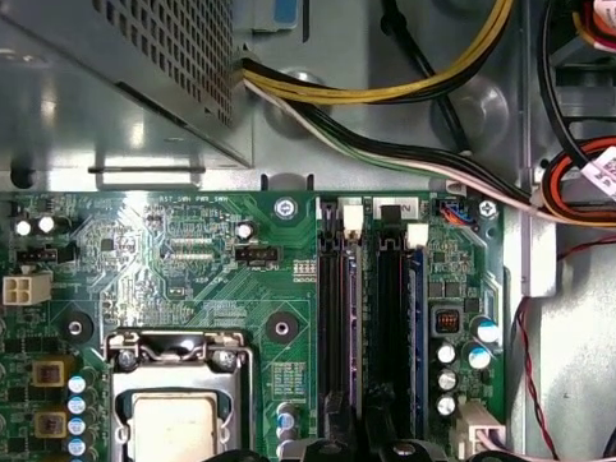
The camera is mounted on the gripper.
What's the z-distance of point (579, 372) from the camera (cm)? Leave out the unit. 19.5
Estimate depth: point (331, 58). In cm, please. Leave out the unit. 19.1
Could you estimate how far point (134, 157) is from the camera (cm)? Leave out the unit. 16.0
Does point (578, 368) sit beyond the 8.4 cm mark from the camera? Write 1 for yes and 0 for no. 1
Depth reading at point (134, 412) (cm)? Leave out the unit. 18.0
